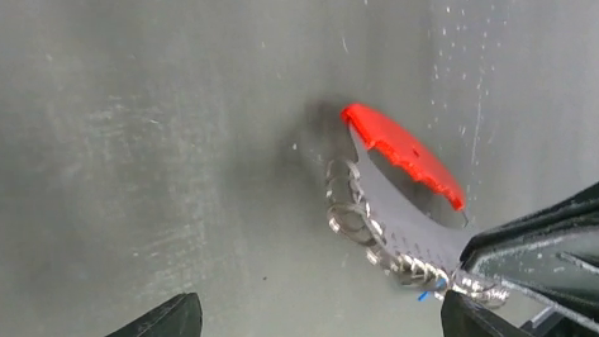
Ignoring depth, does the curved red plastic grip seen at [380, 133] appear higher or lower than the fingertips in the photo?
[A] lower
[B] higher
B
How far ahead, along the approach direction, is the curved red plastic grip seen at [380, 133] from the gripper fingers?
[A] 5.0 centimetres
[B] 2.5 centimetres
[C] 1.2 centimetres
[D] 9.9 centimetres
D
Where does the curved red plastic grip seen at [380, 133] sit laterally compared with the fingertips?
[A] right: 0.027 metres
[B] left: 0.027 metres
A
